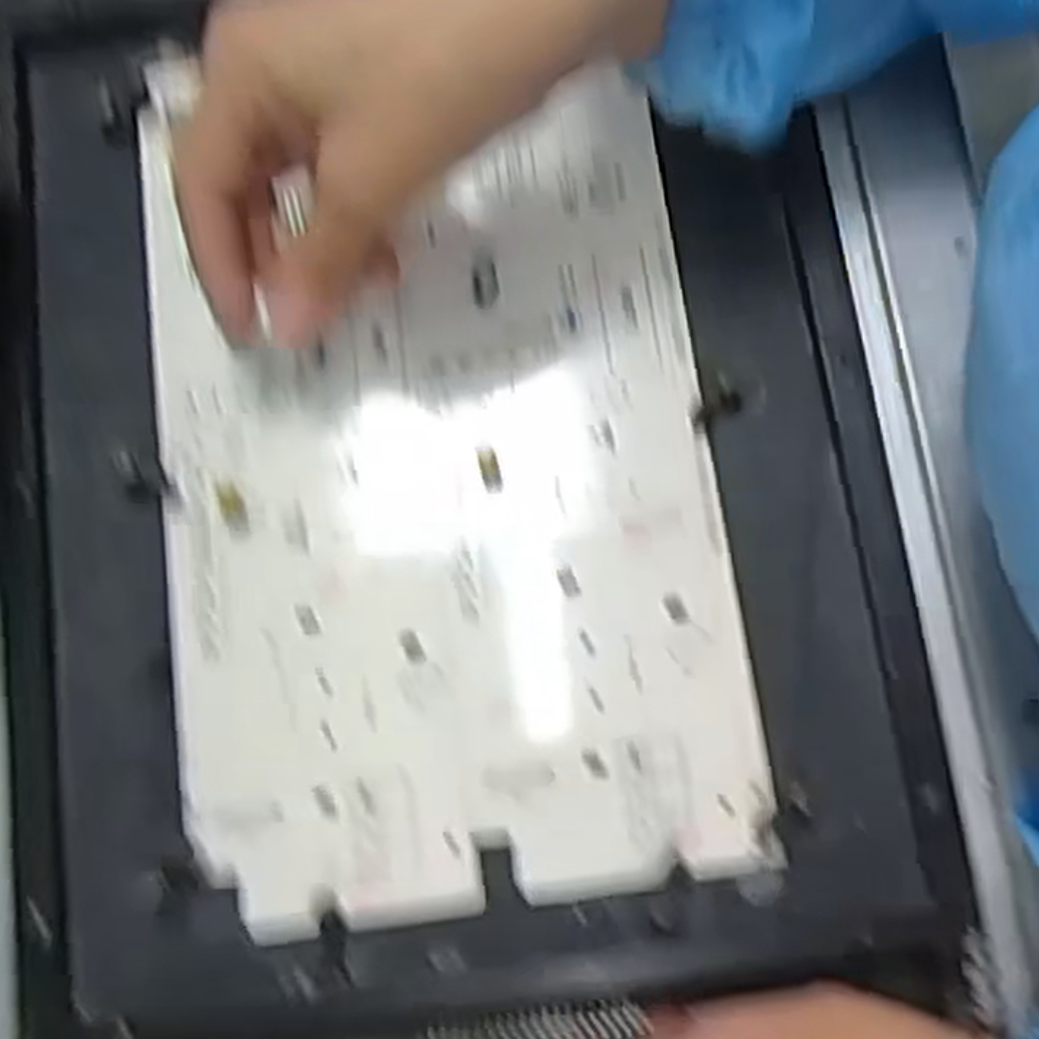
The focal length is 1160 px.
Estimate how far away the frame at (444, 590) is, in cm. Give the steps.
Edge pixels: (171, 30), (171, 1033)
Actual size ~ 31.9 cm
Size in the image = 1033 - 30 = 1003 px
Depth = focal length * actual size / size in the image = 1160 * 31.9 / 1003 = 36.9 cm
